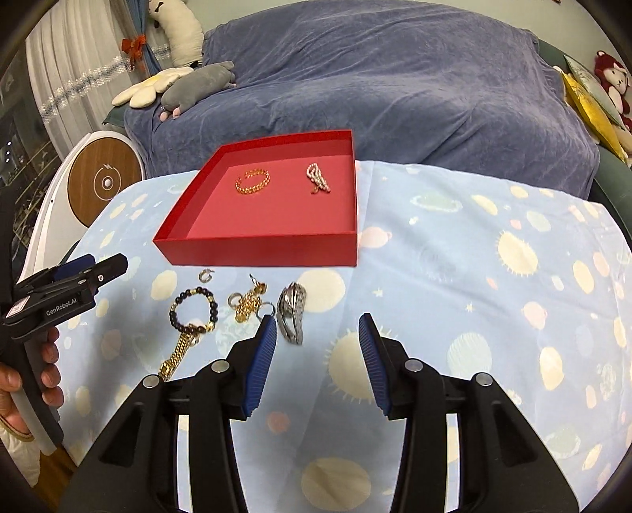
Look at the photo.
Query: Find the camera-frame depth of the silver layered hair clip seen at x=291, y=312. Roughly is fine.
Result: 21 cm
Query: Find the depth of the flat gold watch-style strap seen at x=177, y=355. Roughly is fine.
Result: 20 cm
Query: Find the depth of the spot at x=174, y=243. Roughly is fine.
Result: 25 cm
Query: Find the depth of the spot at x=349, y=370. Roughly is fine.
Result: 18 cm
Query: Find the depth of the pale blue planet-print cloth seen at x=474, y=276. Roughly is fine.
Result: 21 cm
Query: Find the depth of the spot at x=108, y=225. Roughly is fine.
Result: 40 cm
